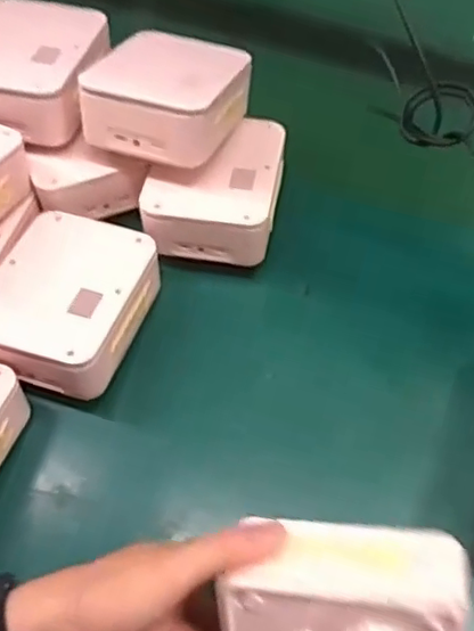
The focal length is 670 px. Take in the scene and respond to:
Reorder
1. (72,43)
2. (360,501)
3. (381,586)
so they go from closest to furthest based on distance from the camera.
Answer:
(381,586) < (360,501) < (72,43)

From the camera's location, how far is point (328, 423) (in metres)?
0.507

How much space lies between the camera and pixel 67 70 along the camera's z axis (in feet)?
1.693

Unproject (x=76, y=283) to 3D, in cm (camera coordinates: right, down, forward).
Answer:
(-11.3, -2.2, 48.6)

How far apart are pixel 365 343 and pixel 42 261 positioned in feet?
0.816

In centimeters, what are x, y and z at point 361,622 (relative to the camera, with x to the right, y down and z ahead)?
(6.3, 15.6, 32.6)

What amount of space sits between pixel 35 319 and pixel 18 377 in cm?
4.4

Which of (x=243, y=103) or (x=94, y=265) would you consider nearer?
(x=94, y=265)

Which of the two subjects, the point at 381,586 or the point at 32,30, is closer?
the point at 381,586

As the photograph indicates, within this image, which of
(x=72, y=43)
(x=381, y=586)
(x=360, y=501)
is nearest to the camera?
(x=381, y=586)

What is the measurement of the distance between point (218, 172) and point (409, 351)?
20.4 cm

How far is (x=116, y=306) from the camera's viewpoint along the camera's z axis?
1.558 feet

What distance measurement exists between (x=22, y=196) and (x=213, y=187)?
145 millimetres

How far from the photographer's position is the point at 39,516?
46.6 cm

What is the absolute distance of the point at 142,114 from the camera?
0.492 meters

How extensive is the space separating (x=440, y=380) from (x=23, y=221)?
340 mm

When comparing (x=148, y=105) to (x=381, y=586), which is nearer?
(x=381, y=586)

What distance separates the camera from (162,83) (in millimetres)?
507

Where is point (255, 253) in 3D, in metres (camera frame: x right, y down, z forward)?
(0.015, -0.047, 0.519)

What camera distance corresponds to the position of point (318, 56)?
91.8 cm

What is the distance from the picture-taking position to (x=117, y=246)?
506mm

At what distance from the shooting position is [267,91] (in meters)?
0.944

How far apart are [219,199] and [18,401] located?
0.207 m
